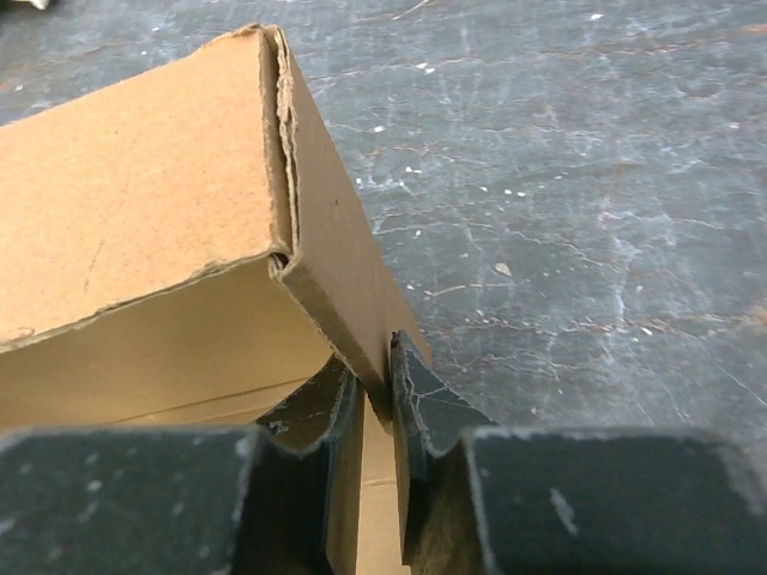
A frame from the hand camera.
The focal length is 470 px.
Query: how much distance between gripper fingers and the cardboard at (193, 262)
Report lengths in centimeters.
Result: About 8.2cm straight-line.
